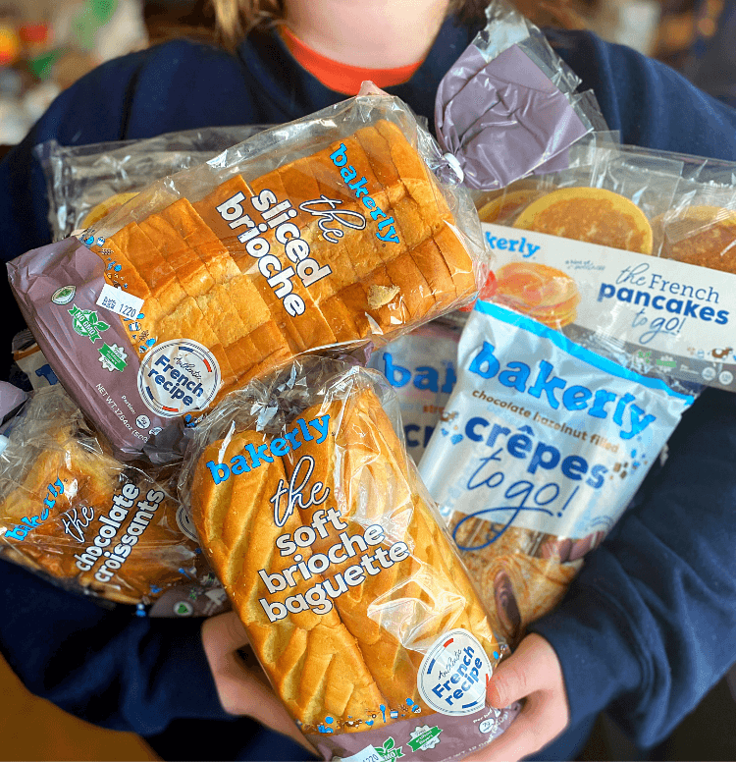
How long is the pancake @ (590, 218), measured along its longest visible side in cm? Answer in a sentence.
At its longest, the pancake @ (590, 218) measures roughly 9.0 cm.
